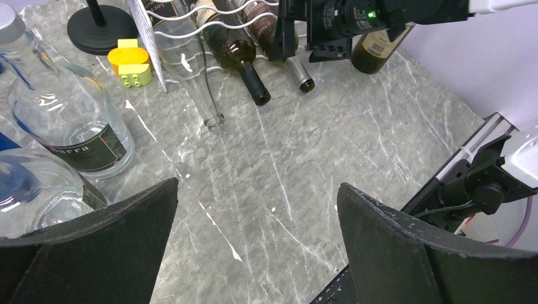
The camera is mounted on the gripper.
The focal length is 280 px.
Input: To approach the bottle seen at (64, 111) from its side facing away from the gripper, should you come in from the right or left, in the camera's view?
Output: left
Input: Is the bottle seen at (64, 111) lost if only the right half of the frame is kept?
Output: yes
